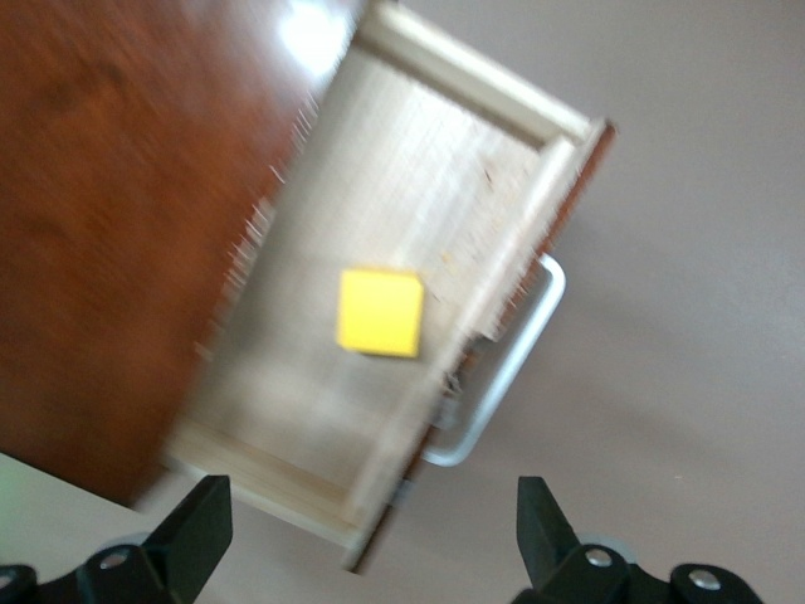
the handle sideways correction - 0.037 m right.
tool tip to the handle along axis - 0.183 m.
